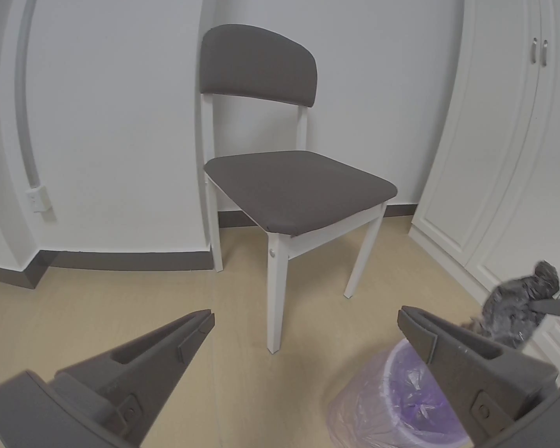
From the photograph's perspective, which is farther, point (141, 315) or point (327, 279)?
point (327, 279)

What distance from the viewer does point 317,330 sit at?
1.904 ft

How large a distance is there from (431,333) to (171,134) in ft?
2.081

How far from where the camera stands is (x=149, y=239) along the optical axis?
2.132 ft

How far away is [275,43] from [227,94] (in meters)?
0.212

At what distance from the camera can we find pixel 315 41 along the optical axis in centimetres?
62.6

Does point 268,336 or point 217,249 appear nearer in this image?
point 268,336

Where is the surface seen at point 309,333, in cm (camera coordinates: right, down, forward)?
(8.5, 33.4, 57.0)

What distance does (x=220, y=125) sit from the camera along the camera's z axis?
2.481 feet

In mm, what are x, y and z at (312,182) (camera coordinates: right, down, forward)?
(66, -86, 408)

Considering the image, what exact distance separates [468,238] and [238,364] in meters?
1.008

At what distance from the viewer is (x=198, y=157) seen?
55.5cm

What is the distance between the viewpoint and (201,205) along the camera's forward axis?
2.071 ft

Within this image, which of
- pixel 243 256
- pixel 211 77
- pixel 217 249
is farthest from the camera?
pixel 243 256

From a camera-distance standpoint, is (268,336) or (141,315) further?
(141,315)

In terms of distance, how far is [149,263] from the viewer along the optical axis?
69.1 cm

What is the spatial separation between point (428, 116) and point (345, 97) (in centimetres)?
57.6

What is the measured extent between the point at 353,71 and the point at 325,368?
3.662 feet

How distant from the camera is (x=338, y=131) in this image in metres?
0.866

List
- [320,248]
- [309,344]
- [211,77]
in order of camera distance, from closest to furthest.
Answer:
[211,77]
[309,344]
[320,248]

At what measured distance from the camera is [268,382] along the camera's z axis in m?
0.442

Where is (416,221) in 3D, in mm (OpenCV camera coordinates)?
(757, -9, 977)

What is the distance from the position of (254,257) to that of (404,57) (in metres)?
1.204
